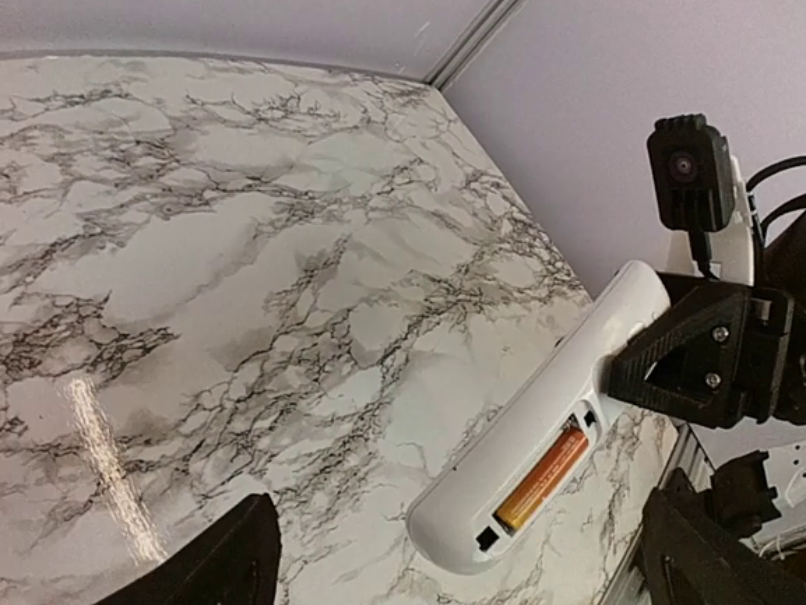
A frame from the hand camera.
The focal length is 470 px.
The axial distance from the jaws to the remote at (559, 396) is 64 mm.
The lateral move that lines the hand up with the remote at (559, 396) is 35 mm to the right.
